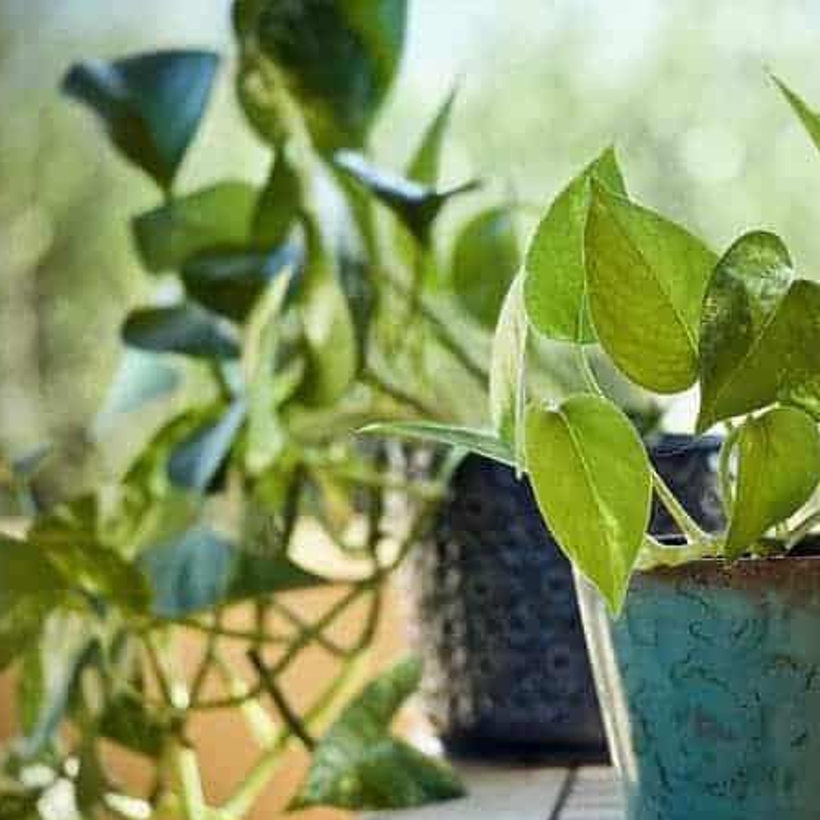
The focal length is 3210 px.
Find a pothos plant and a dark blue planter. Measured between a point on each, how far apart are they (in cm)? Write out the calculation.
Pothos plant: pixel (808, 408), depth ≈ 104.2 cm
Dark blue planter: pixel (520, 614), depth ≈ 141.0 cm
Offset in the image plane ≈ 13.3 cm
Depth offset = 141.0 − 104.2 = 36.8 cm
Straight-line distance = √(offset in the image plane² + depth offset²) = √(13.3² + 36.8²) = 39.1 cm
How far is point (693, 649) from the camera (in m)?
1.057
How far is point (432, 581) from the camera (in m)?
1.445
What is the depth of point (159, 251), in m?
1.508
